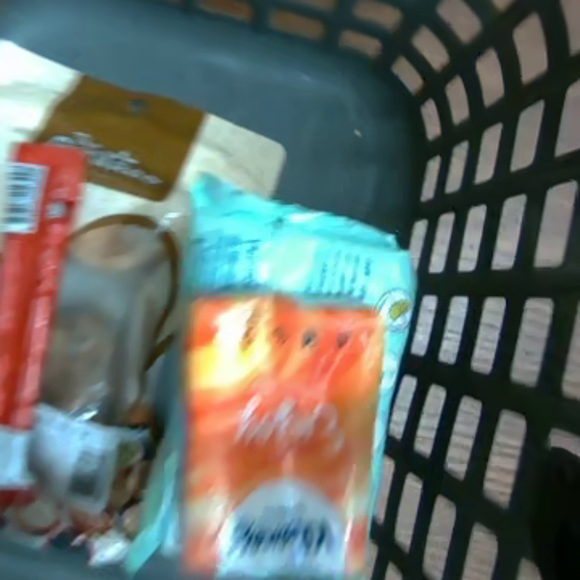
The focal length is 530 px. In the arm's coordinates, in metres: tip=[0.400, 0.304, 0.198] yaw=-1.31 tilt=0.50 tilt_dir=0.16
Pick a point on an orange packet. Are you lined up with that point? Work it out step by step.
Orange packet: pixel (282, 369)
Where the gripper would land: (230, 426)
Offset right in the picture: about 0.013 m
Offset up in the picture: about 0.015 m
Picture right, in the arm's axes = (cos(yaw), sin(yaw)) = (cos(-1.31), sin(-1.31)) = (0.258, -0.966)
Picture up, in the arm's axes = (-sin(yaw), cos(yaw)) = (0.966, 0.258)
Move = offset right * picture right + offset up * picture up = 0.013 * (0.258, -0.966) + 0.015 * (0.966, 0.258) = (0.018, -0.009) m
Target = tip + move = (0.400, 0.304) + (0.018, -0.009) = (0.418, 0.295) m
Distance to move = sqrt(0.018^2 + (-0.009)^2) = 0.02012 m
Lined up (within 0.02 m)? 0.02012 >= 0.02, so no
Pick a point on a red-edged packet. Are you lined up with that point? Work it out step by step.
Red-edged packet: pixel (45, 168)
Where the gripper would land: (230, 426)
Offset right in the picture: about -0.083 m
Offset up in the picture: about 0.096 m
Picture right, in the arm's axes = (cos(yaw), sin(yaw)) = (cos(-1.31), sin(-1.31)) = (0.258, -0.966)
Picture up, in the arm's axes = (-sin(yaw), cos(yaw)) = (0.966, 0.258)
Move = offset right * picture right + offset up * picture up = -0.083 * (0.258, -0.966) + 0.096 * (0.966, 0.258) = (0.071, 0.105) m
Target = tip + move = (0.400, 0.304) + (0.071, 0.105) = (0.471, 0.409) m
Distance to move = sqrt(0.071^2 + 0.105^2) = 0.127 m
Lined up (within 0.02 m)? 0.127 >= 0.02, so no
